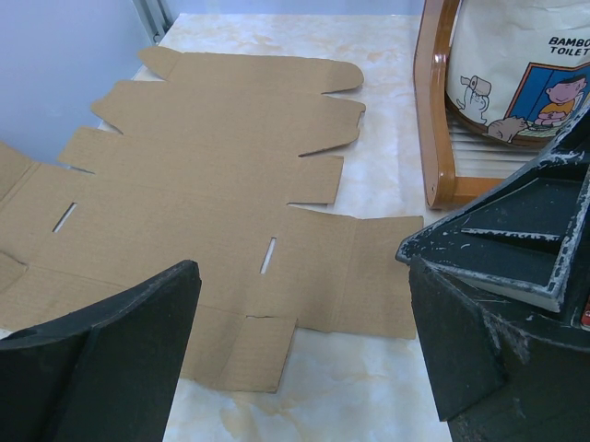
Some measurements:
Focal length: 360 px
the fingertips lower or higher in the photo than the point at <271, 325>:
higher
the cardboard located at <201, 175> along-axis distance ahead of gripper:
5.7 in
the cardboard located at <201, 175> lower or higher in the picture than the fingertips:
higher
